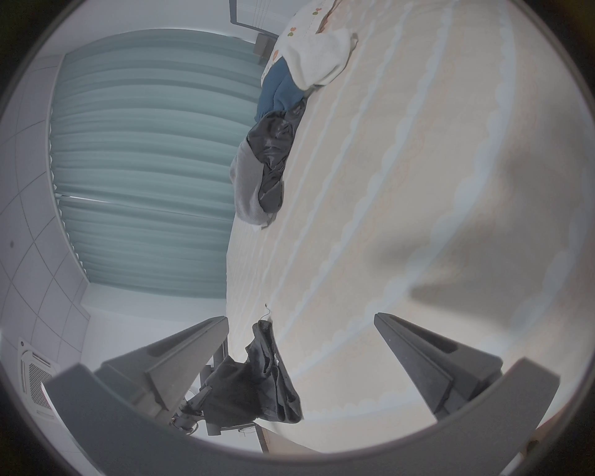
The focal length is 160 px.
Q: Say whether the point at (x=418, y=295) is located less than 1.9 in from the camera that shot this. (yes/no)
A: No
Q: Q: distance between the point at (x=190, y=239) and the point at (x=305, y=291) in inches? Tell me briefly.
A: The distance is about 76.8 in.
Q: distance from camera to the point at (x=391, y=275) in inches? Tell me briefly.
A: Around 4.6 in.
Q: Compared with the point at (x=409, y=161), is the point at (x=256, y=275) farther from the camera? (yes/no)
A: Yes
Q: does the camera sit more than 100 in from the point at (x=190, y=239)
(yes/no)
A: No
